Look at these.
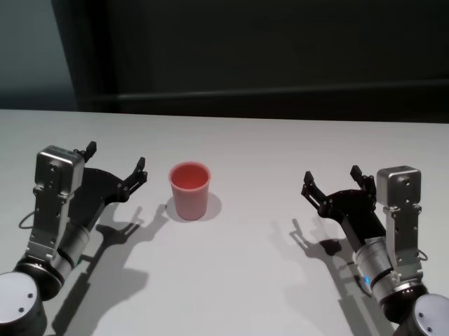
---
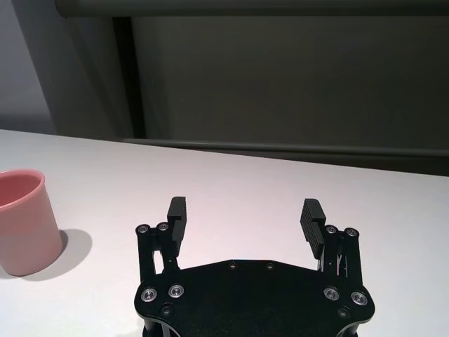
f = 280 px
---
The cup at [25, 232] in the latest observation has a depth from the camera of 23.7 cm.
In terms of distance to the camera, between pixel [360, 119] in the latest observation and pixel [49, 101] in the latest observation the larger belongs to pixel [360, 119] in the latest observation.
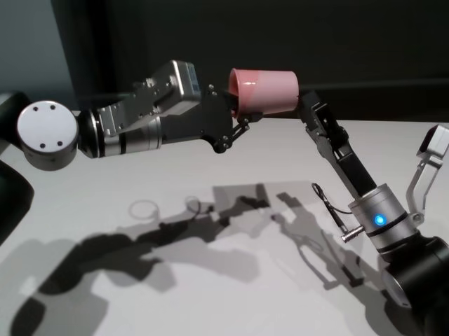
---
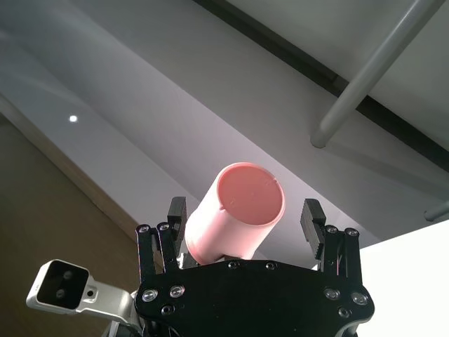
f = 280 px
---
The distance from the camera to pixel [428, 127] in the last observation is 77.4 cm.
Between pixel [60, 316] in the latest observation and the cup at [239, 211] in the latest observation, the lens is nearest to the cup at [239, 211] in the latest observation.
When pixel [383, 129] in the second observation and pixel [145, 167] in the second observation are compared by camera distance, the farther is pixel [383, 129] in the second observation.
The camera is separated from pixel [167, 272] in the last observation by 11.3 cm.
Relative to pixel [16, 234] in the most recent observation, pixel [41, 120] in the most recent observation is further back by 17.7 cm.
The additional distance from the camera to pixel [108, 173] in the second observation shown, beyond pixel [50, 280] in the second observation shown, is 16.5 cm.
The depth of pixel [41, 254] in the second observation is 25.7 cm.
